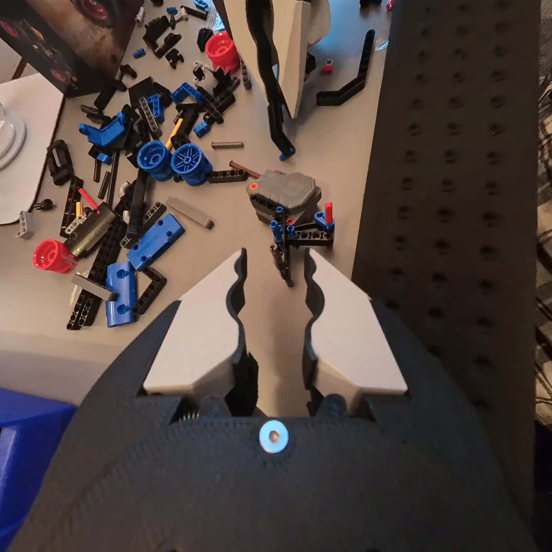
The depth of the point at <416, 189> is 15 cm.
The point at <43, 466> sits 16 cm from the camera.
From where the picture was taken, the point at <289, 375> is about 16 cm away.
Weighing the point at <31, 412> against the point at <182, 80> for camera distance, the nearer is the point at <31, 412>.
